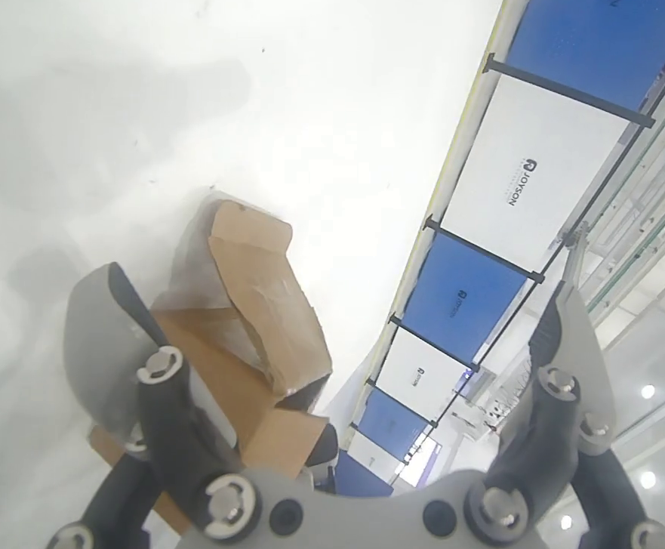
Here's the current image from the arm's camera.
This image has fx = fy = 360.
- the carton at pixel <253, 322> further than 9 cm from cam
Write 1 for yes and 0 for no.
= 1
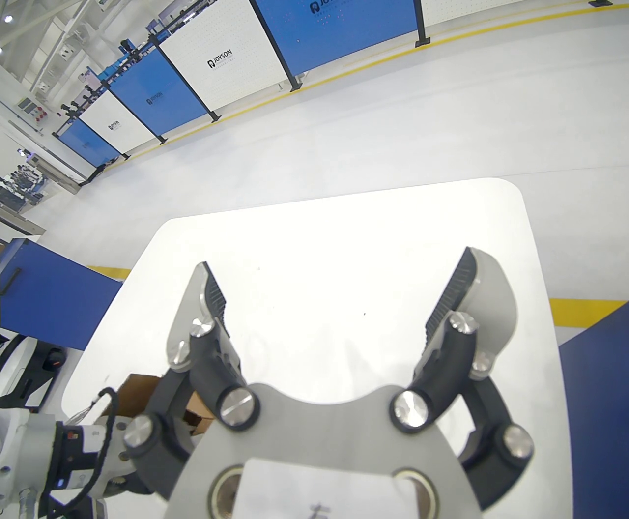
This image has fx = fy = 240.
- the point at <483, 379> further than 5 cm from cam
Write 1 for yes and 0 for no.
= 1
